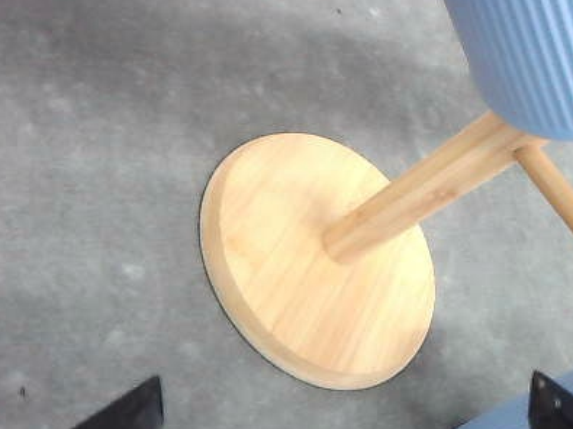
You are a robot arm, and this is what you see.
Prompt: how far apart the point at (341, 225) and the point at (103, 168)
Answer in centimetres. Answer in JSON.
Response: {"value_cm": 12.2}

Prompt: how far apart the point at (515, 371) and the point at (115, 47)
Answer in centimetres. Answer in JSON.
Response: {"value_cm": 31.1}

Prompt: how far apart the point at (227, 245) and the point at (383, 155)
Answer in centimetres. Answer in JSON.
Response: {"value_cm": 16.1}

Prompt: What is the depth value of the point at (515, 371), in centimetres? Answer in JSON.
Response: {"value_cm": 41.7}

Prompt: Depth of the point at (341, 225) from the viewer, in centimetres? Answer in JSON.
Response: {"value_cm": 35.1}

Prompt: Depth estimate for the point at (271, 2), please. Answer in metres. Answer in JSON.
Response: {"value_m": 0.453}

